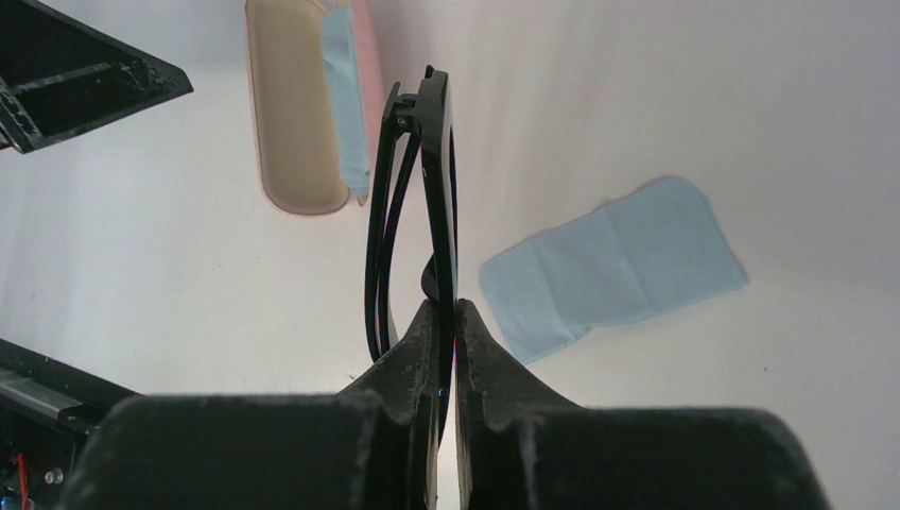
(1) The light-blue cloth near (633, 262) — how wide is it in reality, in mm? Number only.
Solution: 66
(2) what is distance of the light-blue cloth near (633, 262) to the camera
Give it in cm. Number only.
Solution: 25.8
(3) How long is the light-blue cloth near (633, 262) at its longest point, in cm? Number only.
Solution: 13.4
